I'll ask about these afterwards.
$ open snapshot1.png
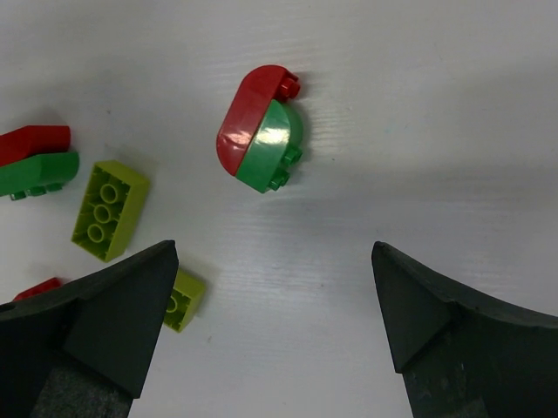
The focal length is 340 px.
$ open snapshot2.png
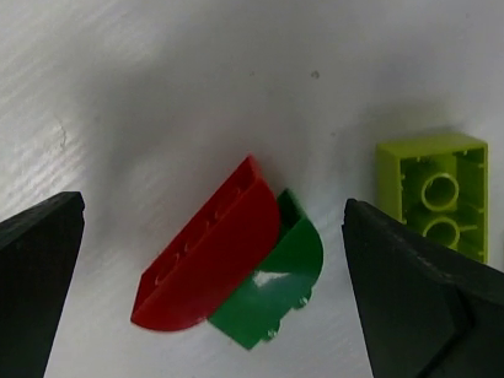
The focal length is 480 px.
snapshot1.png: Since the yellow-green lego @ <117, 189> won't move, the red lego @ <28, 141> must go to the right in the image to meet it.
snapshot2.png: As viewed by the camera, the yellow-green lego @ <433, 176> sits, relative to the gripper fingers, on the right.
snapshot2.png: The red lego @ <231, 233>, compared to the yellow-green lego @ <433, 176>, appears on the left side in the image.
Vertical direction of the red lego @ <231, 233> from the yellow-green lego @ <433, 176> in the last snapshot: down
